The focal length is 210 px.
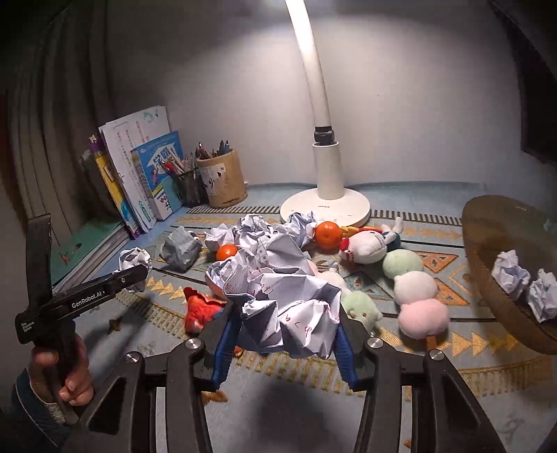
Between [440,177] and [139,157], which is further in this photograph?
[139,157]

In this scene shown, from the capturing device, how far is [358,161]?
1.276 ft

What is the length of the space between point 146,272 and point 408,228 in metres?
0.370

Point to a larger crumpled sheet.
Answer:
[292, 314]

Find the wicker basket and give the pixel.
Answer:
(487, 244)

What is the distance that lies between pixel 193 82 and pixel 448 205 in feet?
2.111

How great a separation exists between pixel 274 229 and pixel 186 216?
30.3cm

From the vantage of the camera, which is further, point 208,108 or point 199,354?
point 208,108

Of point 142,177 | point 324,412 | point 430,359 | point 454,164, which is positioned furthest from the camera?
point 142,177

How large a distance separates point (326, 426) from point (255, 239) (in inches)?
9.44

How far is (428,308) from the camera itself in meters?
0.156

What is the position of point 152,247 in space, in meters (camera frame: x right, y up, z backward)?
(-0.277, -0.001, -0.405)

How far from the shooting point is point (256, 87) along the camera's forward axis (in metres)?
0.362

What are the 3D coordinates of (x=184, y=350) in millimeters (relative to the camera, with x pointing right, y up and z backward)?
(-38, -40, -70)

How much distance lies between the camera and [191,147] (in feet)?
1.678

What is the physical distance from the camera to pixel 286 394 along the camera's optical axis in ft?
0.500

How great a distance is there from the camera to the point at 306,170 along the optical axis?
1.469 ft

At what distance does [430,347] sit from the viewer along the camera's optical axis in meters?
0.137

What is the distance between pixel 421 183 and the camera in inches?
14.01
